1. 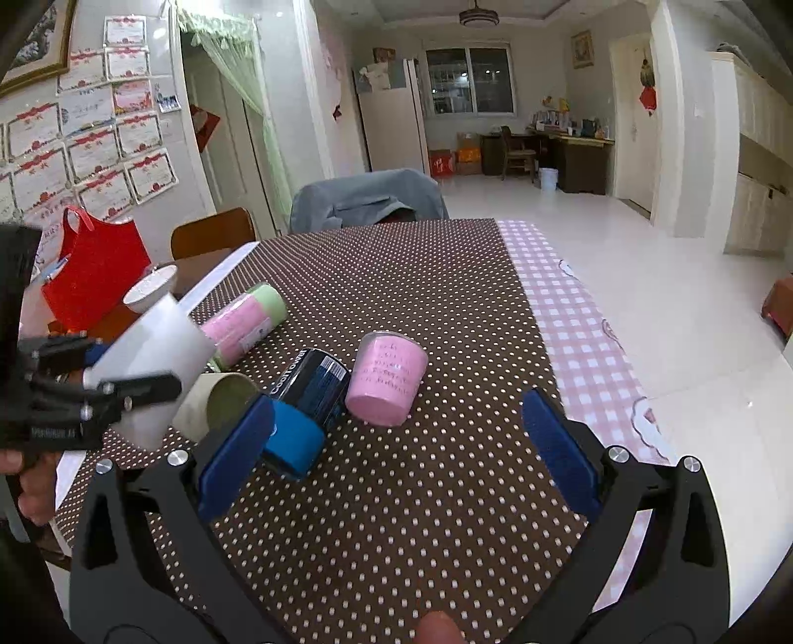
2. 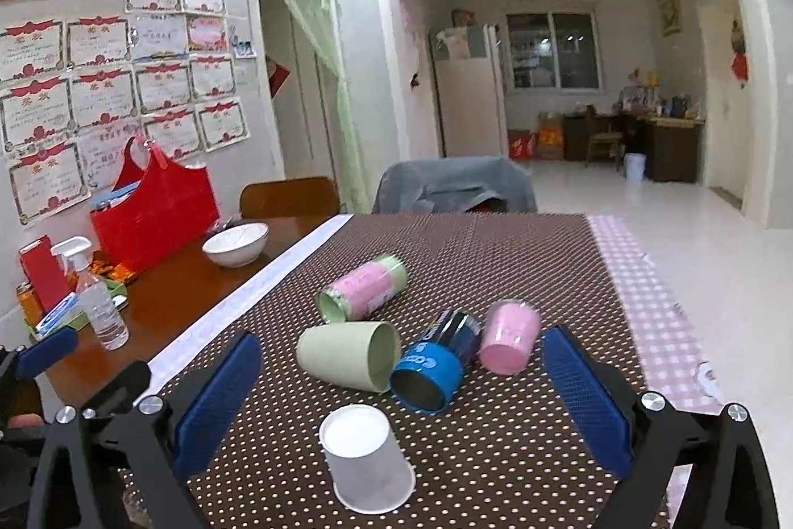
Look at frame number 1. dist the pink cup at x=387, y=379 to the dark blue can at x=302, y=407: 3 inches
